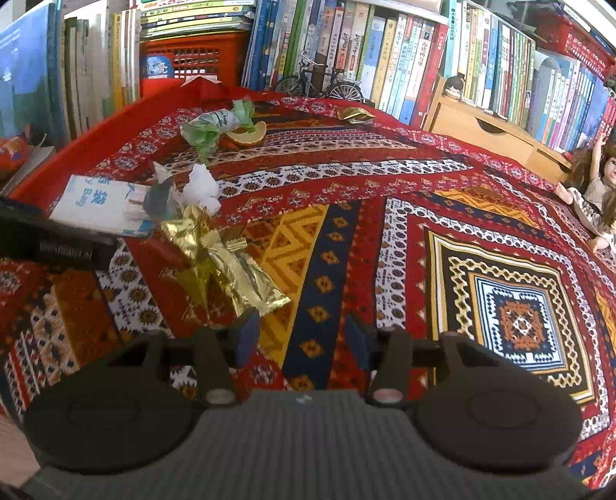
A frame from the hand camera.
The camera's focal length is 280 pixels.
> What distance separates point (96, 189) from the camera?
That's 9.2 in.
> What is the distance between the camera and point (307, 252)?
Somewhere near 9.5 in.
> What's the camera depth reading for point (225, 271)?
Looks like 7.2 in.
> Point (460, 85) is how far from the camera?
Roughly 17.0 in.
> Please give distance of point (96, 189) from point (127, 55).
That's roughly 14.3 in.
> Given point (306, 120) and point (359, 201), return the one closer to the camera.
That would be point (359, 201).
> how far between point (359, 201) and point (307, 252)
Around 3.9 in, point to point.
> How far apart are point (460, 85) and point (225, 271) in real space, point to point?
Around 21.3 in.
